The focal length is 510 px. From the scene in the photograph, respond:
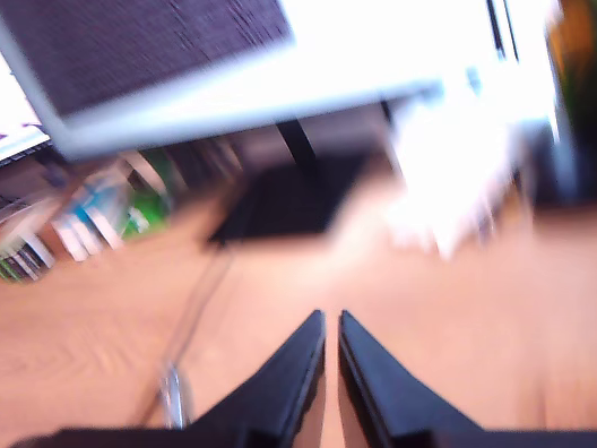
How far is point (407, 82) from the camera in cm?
40.5

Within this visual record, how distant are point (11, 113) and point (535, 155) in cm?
65.7

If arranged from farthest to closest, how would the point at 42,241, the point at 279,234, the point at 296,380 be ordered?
the point at 42,241
the point at 279,234
the point at 296,380

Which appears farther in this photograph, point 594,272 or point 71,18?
point 71,18

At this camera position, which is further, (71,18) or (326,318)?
(71,18)

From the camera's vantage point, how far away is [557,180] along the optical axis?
398 mm

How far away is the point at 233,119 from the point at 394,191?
7.07 inches

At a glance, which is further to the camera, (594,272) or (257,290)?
(257,290)

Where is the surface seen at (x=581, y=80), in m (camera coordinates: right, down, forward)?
(0.233, -0.118, 0.414)

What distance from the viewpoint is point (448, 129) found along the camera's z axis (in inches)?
17.47

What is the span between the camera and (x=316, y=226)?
0.529m

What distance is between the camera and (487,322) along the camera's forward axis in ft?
1.153

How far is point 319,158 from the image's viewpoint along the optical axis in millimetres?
649

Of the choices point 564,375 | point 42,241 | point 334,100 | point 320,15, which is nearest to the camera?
point 564,375

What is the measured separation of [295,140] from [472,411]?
38.7cm

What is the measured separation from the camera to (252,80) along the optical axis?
46.8 cm

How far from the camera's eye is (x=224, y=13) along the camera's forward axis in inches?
17.27

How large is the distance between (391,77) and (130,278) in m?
0.391

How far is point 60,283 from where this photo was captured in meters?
0.688

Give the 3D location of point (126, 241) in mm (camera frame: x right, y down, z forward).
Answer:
(-234, 24, 714)

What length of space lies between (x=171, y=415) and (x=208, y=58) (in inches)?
12.13

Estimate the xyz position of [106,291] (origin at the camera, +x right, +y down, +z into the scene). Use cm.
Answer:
(-22.4, 7.9, 61.9)

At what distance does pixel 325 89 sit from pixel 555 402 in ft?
0.960
